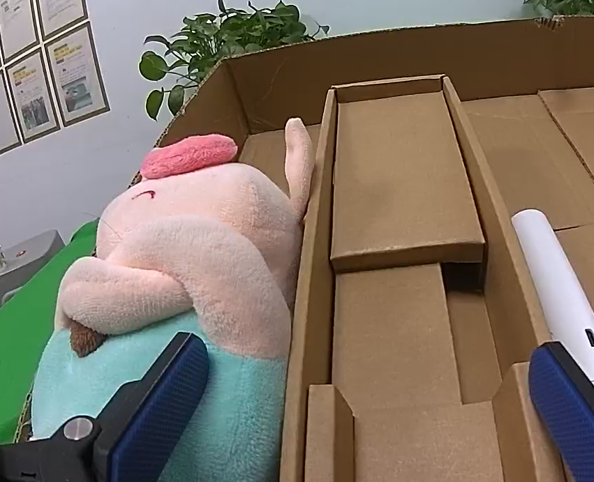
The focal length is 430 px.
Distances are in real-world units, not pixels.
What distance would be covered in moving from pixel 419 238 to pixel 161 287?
11.2cm

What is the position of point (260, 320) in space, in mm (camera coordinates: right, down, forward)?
(-11, 23, 125)

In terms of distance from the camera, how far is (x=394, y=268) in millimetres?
186

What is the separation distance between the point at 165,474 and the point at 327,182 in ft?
0.499

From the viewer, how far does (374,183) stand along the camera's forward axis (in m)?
0.212

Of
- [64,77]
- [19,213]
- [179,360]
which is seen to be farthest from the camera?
[19,213]

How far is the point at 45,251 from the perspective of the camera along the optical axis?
131.6 cm

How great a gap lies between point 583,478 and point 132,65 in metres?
1.459

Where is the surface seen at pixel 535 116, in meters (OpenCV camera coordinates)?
(0.190, -0.101, 0.296)

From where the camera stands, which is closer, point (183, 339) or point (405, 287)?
point (183, 339)

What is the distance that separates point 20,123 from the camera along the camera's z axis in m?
1.444

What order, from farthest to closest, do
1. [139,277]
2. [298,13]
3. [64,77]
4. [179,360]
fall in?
[64,77], [298,13], [139,277], [179,360]

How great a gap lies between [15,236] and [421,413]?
2.105 m

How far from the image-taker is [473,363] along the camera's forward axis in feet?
0.537

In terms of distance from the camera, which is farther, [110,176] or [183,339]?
[110,176]

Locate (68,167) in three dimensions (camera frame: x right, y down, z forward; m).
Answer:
(-0.901, -0.265, 1.478)

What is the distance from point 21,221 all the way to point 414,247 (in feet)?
6.521

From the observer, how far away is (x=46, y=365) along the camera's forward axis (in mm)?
127

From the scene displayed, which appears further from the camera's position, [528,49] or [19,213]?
[19,213]

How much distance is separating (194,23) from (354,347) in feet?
3.466

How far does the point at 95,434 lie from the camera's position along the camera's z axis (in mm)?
73

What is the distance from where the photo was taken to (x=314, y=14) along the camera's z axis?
3.502 feet

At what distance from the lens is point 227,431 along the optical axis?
0.106 metres
